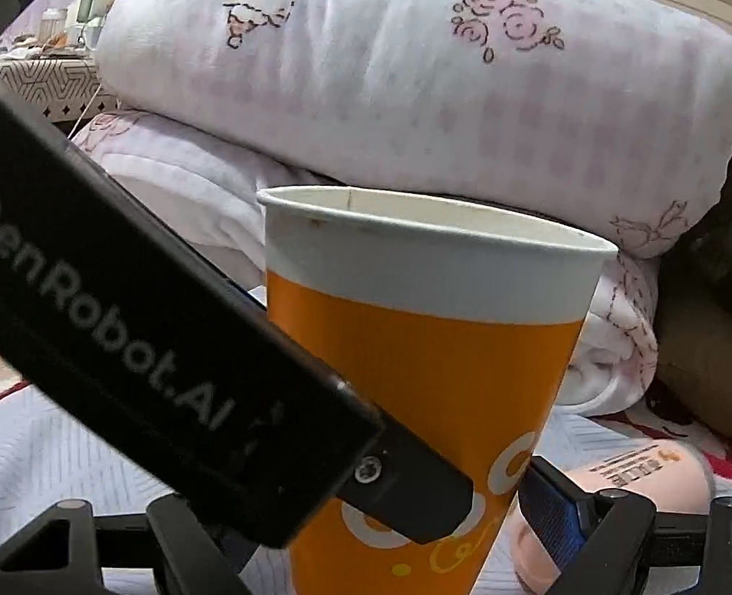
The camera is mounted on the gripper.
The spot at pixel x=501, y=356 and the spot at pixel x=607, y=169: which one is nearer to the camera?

The spot at pixel x=501, y=356

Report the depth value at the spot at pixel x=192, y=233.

47.6 cm

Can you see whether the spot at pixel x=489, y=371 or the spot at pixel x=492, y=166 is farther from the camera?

The spot at pixel x=492, y=166

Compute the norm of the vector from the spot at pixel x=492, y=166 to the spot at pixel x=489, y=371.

30.5 cm

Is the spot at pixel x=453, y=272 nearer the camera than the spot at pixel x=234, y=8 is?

Yes

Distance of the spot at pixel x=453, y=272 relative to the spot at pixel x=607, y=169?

30.6 cm

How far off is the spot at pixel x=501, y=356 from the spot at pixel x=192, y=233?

42.9 cm

